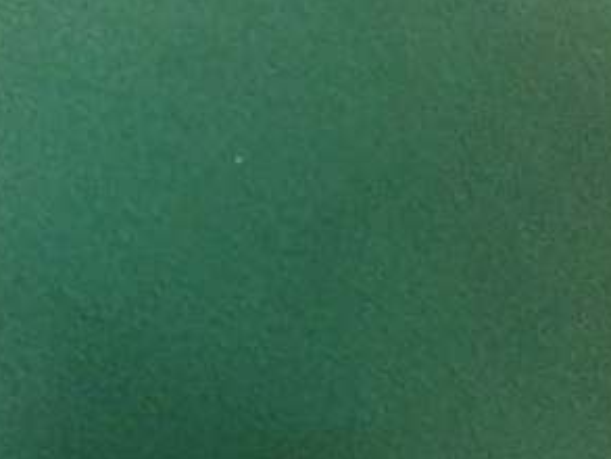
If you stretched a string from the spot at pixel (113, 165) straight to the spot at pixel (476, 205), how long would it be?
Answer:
47 millimetres.
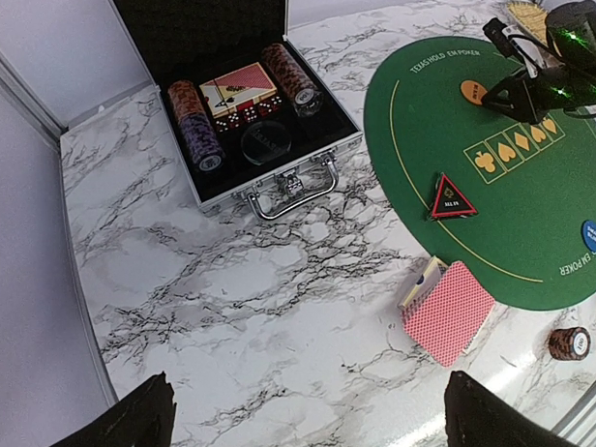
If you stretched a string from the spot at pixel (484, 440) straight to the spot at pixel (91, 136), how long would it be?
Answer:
548 millimetres.
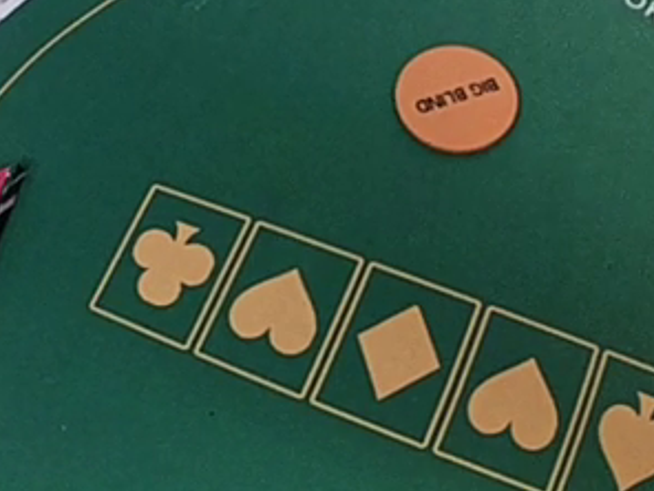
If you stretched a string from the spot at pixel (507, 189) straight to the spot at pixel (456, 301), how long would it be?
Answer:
49 millimetres.
